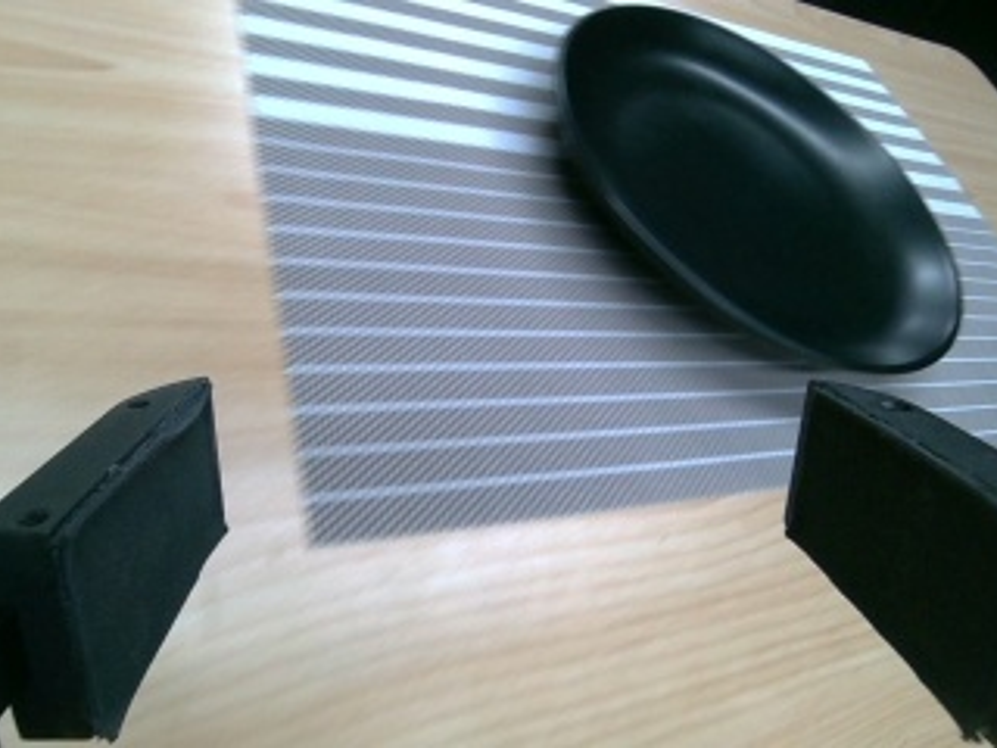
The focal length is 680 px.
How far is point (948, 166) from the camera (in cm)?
44.6
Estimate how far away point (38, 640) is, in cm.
6.1
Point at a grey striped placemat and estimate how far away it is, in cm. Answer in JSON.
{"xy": [440, 341], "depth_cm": 21.6}
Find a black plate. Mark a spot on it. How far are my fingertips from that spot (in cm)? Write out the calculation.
Where the fingertips would meet: pixel (507, 412), depth ≈ 11.2 cm
Black plate: pixel (761, 179), depth ≈ 32.8 cm
Ahead = object depth − fingertip depth = 32.8 − 11.2 = 21.6 cm
Right of the fingertips ≈ 14.6 cm
Down from the fingertips ≈ -10.1 cm
Straight-line distance = √(ahead² + right² + down²) = √(21.6² + 14.6² + (-10.1)²) = 28.0 cm
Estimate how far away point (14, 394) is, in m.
0.160
